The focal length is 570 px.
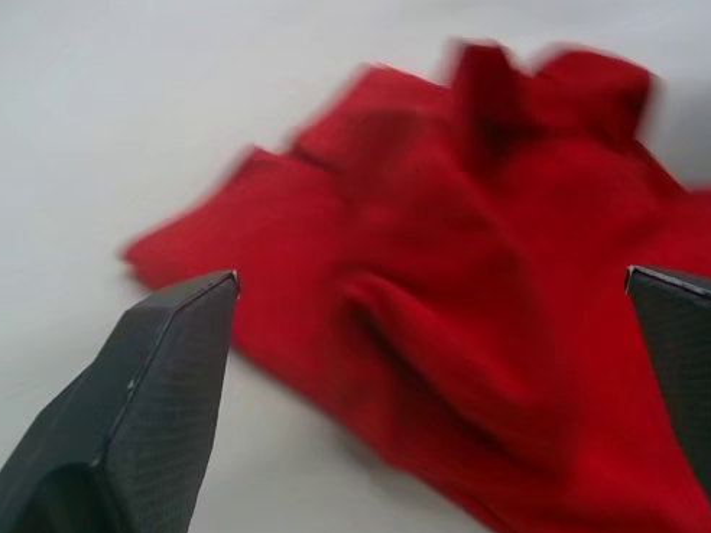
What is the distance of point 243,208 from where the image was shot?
0.714 ft

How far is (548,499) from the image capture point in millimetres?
163

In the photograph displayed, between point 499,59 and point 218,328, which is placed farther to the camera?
point 499,59

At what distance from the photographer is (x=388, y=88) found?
0.914ft

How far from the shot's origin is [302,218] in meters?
0.209

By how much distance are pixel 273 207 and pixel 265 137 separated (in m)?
0.067

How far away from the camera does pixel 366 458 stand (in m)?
0.172

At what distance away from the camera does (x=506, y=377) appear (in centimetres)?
14.9

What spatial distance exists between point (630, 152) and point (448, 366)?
0.516 feet

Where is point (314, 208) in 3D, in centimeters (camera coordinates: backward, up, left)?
(-21.2, 2.2, 1.5)

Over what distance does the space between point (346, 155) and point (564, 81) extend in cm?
11.3

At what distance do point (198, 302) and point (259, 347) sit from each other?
11.2cm

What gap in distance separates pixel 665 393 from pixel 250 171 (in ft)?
0.620

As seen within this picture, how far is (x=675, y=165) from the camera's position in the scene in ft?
0.838

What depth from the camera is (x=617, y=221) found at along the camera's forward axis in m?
0.198

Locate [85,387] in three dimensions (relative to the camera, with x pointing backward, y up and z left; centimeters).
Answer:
(-6.5, -1.4, 3.0)

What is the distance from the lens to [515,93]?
0.731 feet

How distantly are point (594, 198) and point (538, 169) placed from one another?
2.4 cm

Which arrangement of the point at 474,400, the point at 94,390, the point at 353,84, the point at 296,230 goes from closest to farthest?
the point at 94,390 < the point at 474,400 < the point at 296,230 < the point at 353,84

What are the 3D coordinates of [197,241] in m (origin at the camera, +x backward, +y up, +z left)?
(-0.216, 0.009, 0.060)

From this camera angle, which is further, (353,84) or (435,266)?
(353,84)

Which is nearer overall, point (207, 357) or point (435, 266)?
point (207, 357)

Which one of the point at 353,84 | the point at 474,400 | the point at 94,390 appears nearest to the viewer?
the point at 94,390
